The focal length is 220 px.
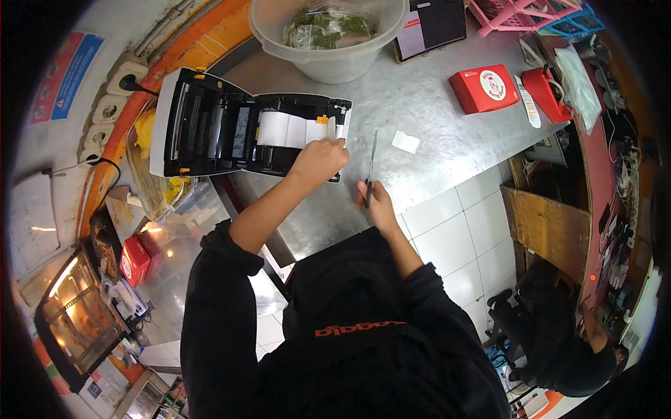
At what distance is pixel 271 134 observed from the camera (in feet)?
1.168

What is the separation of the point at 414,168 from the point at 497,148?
26.4 centimetres

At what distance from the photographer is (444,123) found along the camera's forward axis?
449 millimetres

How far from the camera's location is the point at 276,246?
529mm

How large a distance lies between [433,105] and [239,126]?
1.495ft

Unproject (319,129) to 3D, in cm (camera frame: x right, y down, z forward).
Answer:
(-3.9, -17.8, 39.3)

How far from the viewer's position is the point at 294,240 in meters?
0.531

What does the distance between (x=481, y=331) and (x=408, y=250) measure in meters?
2.100

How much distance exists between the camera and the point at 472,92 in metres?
0.365

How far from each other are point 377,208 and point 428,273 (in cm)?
15.8

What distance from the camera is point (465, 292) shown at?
1439 millimetres

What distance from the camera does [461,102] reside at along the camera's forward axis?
0.421 metres

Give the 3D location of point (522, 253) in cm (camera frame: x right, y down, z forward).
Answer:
(137.8, 25.1, 116.6)

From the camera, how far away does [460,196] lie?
46.90 inches

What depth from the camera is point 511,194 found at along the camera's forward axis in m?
1.053

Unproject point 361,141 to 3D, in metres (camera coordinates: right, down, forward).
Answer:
(0.051, -0.182, 0.472)

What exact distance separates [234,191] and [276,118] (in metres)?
0.240

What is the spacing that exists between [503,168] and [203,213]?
8.706 feet
